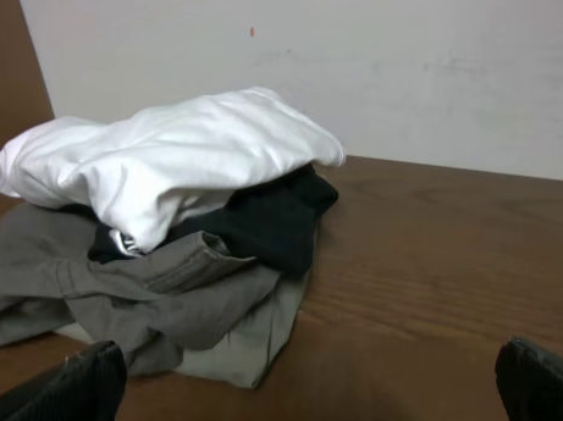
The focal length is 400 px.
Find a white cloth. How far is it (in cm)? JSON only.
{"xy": [154, 169], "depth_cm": 25.5}
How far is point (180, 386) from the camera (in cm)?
27.3
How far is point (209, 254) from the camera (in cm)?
23.3
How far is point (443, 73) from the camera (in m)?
0.54
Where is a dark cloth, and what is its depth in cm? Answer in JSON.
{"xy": [268, 217], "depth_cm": 29.4}
